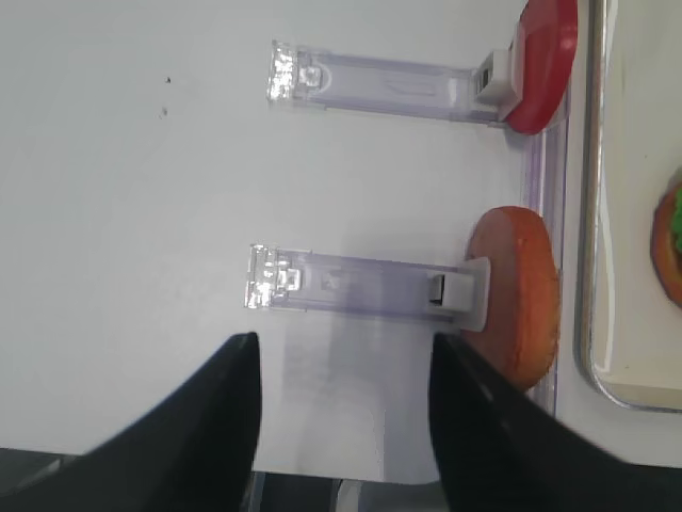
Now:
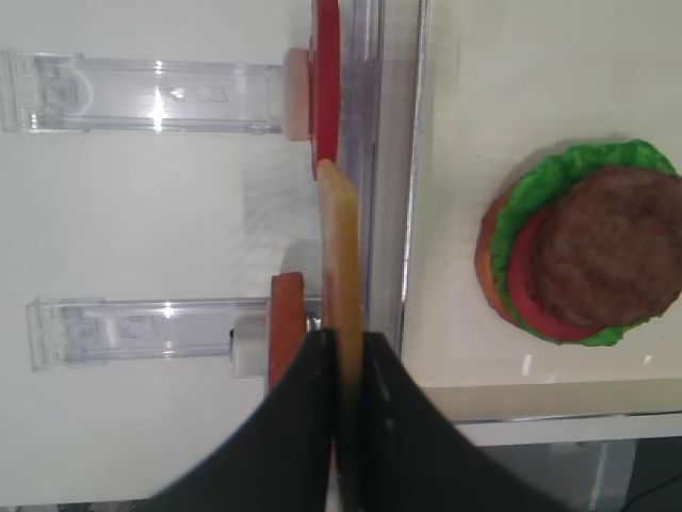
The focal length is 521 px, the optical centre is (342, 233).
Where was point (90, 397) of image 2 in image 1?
[283, 346]
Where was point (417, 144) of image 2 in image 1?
[595, 136]
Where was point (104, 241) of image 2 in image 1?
[322, 198]
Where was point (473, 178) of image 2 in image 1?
[643, 174]
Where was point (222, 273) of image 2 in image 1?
[416, 237]
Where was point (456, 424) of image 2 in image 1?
[650, 408]
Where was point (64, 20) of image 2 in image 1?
[322, 27]
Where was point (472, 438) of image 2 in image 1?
[666, 432]
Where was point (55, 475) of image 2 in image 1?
hidden
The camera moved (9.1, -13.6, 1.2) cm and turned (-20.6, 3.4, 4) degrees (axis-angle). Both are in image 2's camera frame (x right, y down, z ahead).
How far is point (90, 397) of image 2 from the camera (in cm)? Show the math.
Same point in image 1: (283, 346)
Lens distortion: small
Corrected for the turn = (283, 346) rotated by (20.6, -3.4, -4) degrees = (254, 162)
Disparity in y = 162 - 397 = -235 px
Pixels from centre = 162 - 233 = -71 px
Depth = (focal length * move down - pixels from centre * move ahead) / disparity = (521 * (-13.6) - (-71) * 1.2) / (-235) = (-7085.6 - (-85.2)) / (-235) = -7000.4 / (-235) = 29.8 cm
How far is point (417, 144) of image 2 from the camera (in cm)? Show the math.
Same point in image 1: (595, 136)
Lens distortion: small
Corrected for the turn = (595, 136) rotated by (20.6, -3.4, -4) degrees = (577, -95)
Disparity in y = -95 - 144 = -239 px
Pixels from centre = -95 - 233 = -328 px
Depth = (focal length * move down - pixels from centre * move ahead) / disparity = (521 * (-13.6) - (-328) * 1.2) / (-239) = (-7085.6 - (-393.6)) / (-239) = -6692 / (-239) = 28.0 cm
